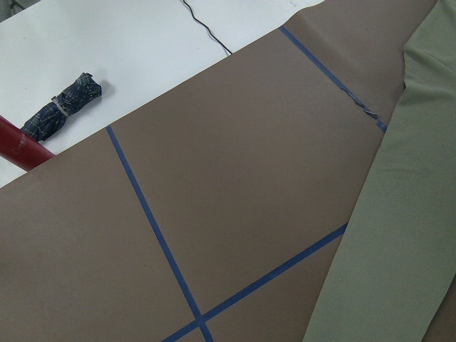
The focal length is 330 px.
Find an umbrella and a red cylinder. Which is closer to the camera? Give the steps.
Umbrella: pixel (68, 102), depth ≈ 78.4 cm
Red cylinder: pixel (19, 149), depth ≈ 65.3 cm
Depths: 65.3 < 78.4
Answer: red cylinder
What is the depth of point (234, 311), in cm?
46.5
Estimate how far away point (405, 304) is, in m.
0.431
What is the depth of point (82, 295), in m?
0.511
